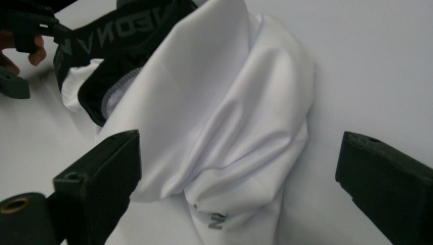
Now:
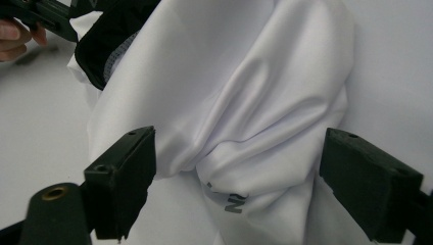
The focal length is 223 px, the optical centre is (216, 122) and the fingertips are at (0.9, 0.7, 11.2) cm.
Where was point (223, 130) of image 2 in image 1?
[207, 159]
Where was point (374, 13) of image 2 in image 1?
[330, 56]
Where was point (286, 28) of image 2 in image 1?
[257, 74]
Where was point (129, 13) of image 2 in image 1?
[124, 59]
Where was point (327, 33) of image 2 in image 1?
[290, 77]
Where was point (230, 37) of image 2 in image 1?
[211, 81]
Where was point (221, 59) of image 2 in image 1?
[203, 99]
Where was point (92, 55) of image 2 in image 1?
[92, 94]
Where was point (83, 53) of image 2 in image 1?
[84, 94]
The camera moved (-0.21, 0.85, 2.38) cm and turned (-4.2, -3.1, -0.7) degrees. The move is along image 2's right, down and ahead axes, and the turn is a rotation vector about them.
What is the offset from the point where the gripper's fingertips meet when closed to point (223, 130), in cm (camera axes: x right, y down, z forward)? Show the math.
Match in image 1: (207, 159)
Lens distortion: small
Without the rotation = (207, 159) rotated by (4.2, 3.1, 0.7) degrees = (219, 142)
Shift in y = 142 - 130 = 12 px
Pixels from centre = 142 - 122 = 20 px
Depth = (focal length * move down - pixels from centre * move ahead) / shift = (223 * 0.85 - 20 * 2.38) / 12 = (189.55 - 47.6) / 12 = 141.95 / 12 = 11.8 cm
Right of the camera = (x - centre x) * depth / focal length = (223 - 216) * 11.8 / 223 = 0.4 cm
Down from the camera = (y - centre y) * depth / focal length = (130 - 122) * 11.8 / 223 = 0.4 cm
From the fingertips = (right, down, depth) - fingertips = (0.4, 0.4, 11.8) - (0.9, 0.7, 11.2) = (-0.5, -0.3, 0.6) cm
Between the fingers? maybe
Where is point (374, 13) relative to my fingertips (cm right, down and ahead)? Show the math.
Match in image 1: (330, 56)
Lens distortion: small
Without the rotation = (330, 56) rotated by (4.2, 3.1, 0.7) degrees = (350, 37)
Shift in x = 350 - 374 = -24 px
Pixels from centre = 350 - 216 = 134 px
Depth = (focal length * move right - pixels from centre * move ahead) / shift = (223 * (-0.21) - 134 * 2.38) / (-24) = (-46.83 - 318.92) / (-24) = -365.75 / (-24) = 15.2 cm
Right of the camera = (x - centre x) * depth / focal length = (374 - 216) * 15.2 / 223 = 10.8 cm
Down from the camera = (y - centre y) * depth / focal length = (13 - 122) * 15.2 / 223 = -7.4 cm
From the fingertips = (right, down, depth) - fingertips = (10.8, -7.4, 15.2) - (0.9, 0.7, 11.2) = (9.9, -8.1, 4.0) cm
Between the fingers? no
